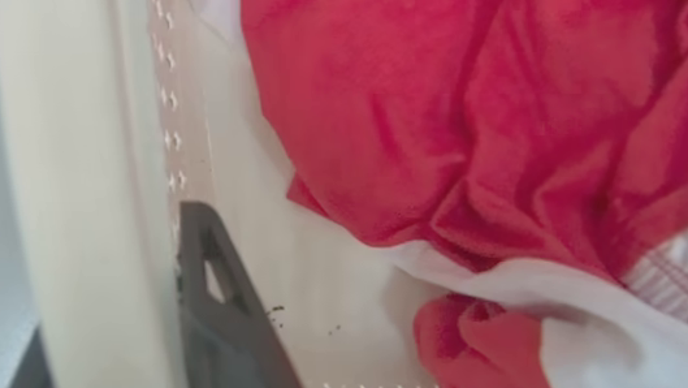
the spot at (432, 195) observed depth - 0.19 m
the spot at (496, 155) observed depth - 0.19 m
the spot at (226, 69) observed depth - 0.20 m
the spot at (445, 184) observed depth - 0.19 m
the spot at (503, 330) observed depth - 0.17 m
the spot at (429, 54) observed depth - 0.19 m
